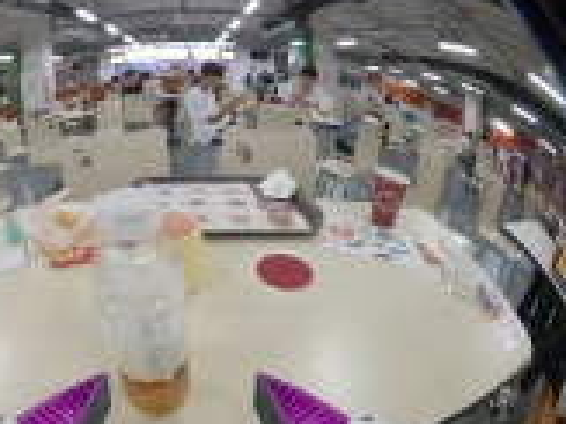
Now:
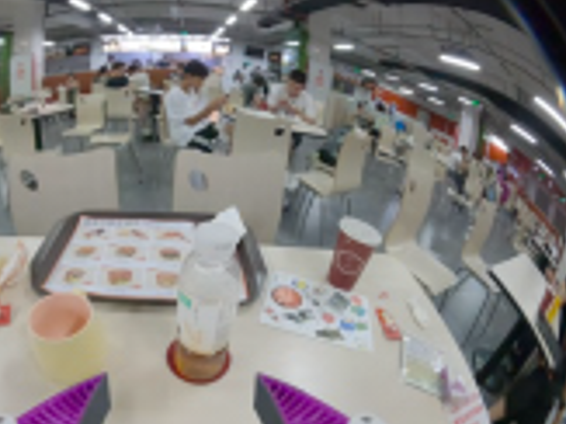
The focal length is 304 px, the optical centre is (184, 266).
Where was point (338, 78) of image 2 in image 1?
[344, 74]
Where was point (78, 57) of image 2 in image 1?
[85, 70]
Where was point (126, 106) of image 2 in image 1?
[146, 110]
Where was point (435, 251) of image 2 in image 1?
[454, 229]
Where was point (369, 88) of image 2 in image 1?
[375, 82]
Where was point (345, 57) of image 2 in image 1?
[349, 53]
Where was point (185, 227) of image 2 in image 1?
[242, 186]
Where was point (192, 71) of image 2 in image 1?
[210, 71]
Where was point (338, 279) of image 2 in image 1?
[380, 218]
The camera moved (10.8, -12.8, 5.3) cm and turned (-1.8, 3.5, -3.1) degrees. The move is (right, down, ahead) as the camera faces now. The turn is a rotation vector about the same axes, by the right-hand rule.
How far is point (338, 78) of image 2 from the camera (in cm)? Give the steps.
In image 1: (344, 74)
Lens distortion: too large to triangulate
Depth by eye ≈ 543.8 cm
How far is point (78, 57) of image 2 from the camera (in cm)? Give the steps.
In image 1: (85, 70)
Lens distortion: too large to triangulate
Depth by eye ≈ 604.2 cm
